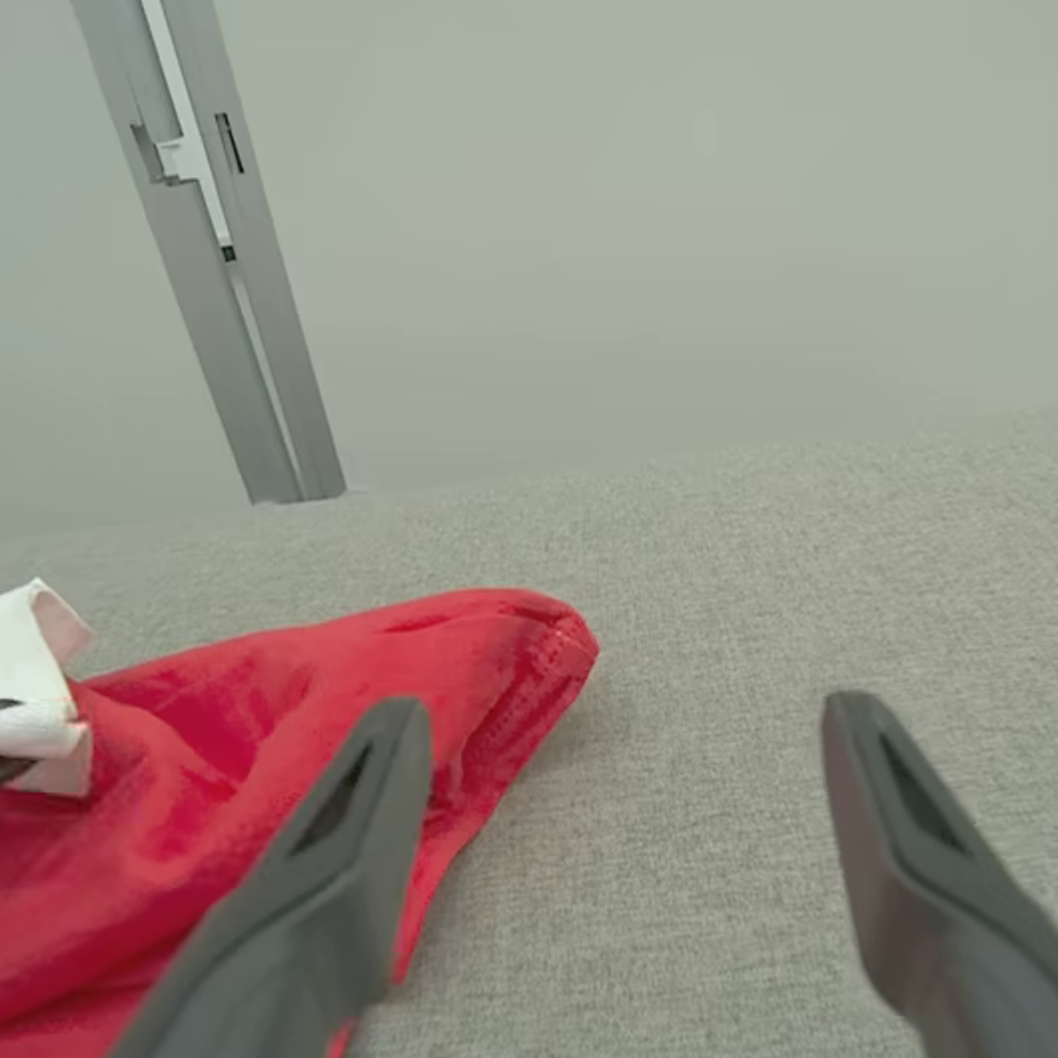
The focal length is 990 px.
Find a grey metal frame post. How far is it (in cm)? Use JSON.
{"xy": [230, 276], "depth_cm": 68.0}
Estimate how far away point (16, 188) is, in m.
0.639
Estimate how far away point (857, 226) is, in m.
0.677
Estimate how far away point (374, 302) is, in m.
0.692
